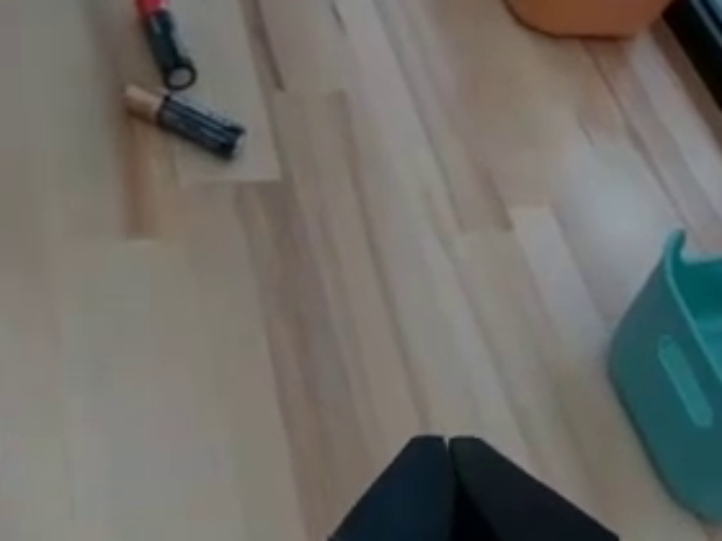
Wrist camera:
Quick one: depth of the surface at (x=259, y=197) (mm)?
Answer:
approximately 330 millimetres
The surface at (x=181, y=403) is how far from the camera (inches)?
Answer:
approximately 10.7 inches
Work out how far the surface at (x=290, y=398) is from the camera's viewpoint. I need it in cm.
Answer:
approximately 28.2 centimetres
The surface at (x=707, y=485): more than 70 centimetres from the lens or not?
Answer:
no
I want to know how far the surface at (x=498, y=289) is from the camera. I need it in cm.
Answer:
approximately 33.5 centimetres
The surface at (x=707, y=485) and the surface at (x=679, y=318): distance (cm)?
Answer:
approximately 5.8 centimetres
